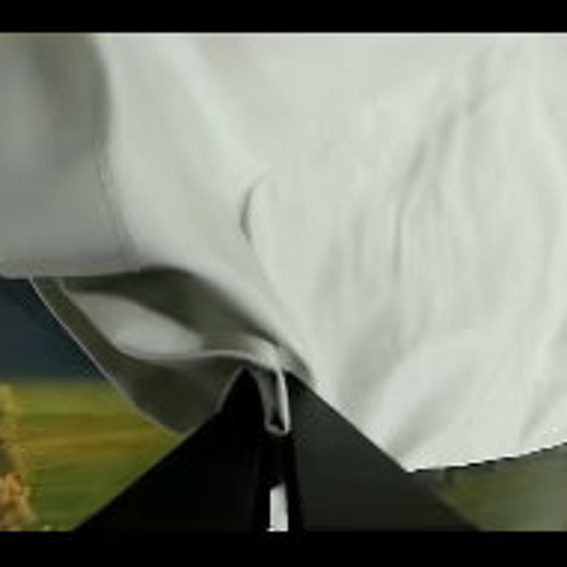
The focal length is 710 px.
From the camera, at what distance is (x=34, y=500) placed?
0.738 ft

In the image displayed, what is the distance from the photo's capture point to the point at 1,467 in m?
0.216

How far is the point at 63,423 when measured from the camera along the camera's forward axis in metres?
0.224

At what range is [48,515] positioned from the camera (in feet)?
0.755

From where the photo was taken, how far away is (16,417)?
0.215 m
